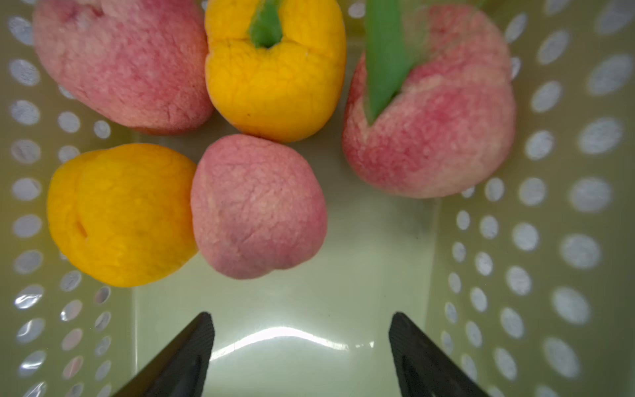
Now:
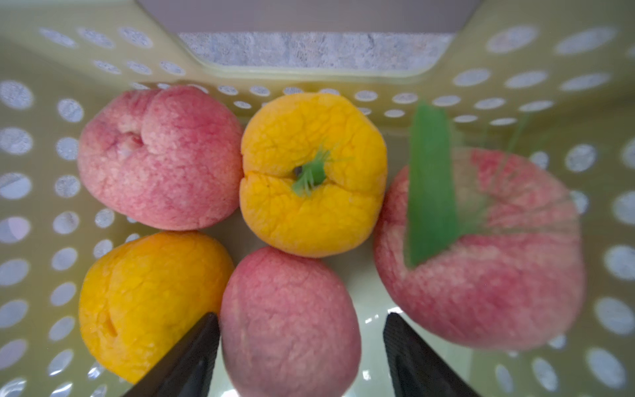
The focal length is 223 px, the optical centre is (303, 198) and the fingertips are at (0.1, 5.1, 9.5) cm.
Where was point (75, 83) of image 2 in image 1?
out of view
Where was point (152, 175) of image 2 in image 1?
[115, 37]
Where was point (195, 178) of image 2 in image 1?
[161, 46]
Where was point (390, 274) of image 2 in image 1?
[355, 143]
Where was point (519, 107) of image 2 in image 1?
out of view
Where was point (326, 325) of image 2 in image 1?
[286, 175]
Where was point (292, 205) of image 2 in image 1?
[252, 63]
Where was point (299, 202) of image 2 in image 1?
[258, 60]
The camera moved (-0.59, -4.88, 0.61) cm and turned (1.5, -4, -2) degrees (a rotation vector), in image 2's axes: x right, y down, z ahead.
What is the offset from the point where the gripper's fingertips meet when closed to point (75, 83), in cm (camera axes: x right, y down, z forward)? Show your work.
In image 1: out of view, so can't triangulate
Estimated depth ≈ 8.8 cm
Right of the camera ≈ -9.0 cm
Down from the camera ≈ -4.2 cm
Offset = (right, down, depth) − fingertips = (-9.0, -4.2, 8.8) − (0.1, 5.1, 9.5) = (-9.1, -9.3, -0.7) cm
Between the fingers? no
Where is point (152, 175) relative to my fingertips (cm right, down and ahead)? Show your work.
In image 1: (115, 37)
Lens distortion: small
With the camera's turn undone = (115, 37) rotated by (-1.5, 4, 2) degrees = (148, 48)
Disparity in y = 48 − 175 = -127 px
Pixels from centre = 48 − 198 = -150 px
Depth = (focal length × move down − pixels from centre × move ahead) / disparity = (223 × (-4.88) − (-150) × 0.61) / (-127) = (-1088.24 − (-91.5)) / (-127) = -996.74 / (-127) = 7.8 cm
Right of the camera = (x − centre x) × depth / focal length = (152 − 303) × 7.8 / 223 = -5.3 cm
Down from the camera = (y − centre y) × depth / focal length = (175 − 198) × 7.8 / 223 = -0.8 cm
Offset = (right, down, depth) − fingertips = (-5.3, -0.8, 7.8) − (0.1, 5.1, 9.5) = (-5.4, -5.9, -1.7) cm
Between the fingers? no
